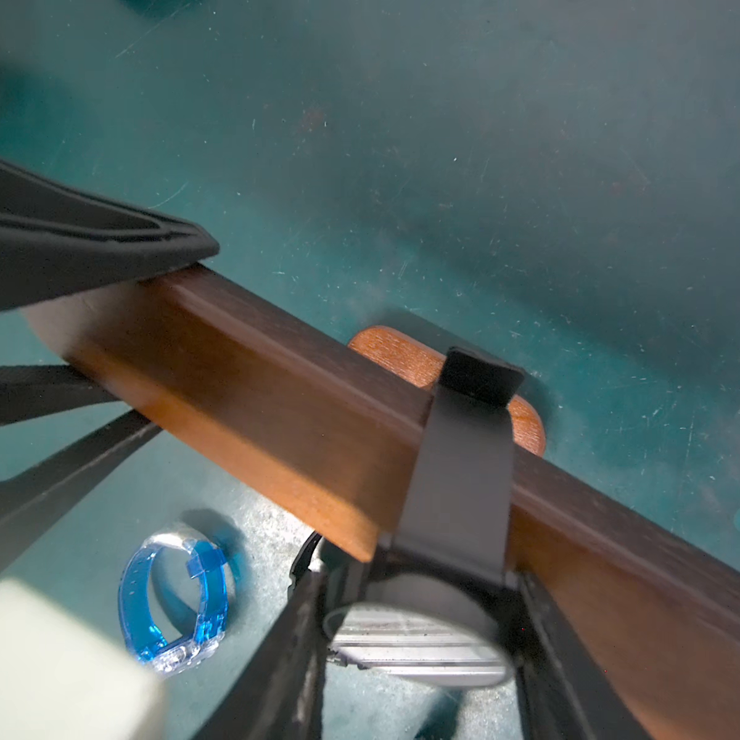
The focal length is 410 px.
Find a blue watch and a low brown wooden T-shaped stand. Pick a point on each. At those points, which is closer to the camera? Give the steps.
Blue watch: pixel (172, 656), depth ≈ 24.0 cm
Low brown wooden T-shaped stand: pixel (723, 666), depth ≈ 8.6 cm
Depths: 8.6 < 24.0
Answer: low brown wooden T-shaped stand
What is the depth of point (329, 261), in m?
0.278
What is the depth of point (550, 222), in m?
0.255
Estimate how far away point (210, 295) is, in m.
0.113
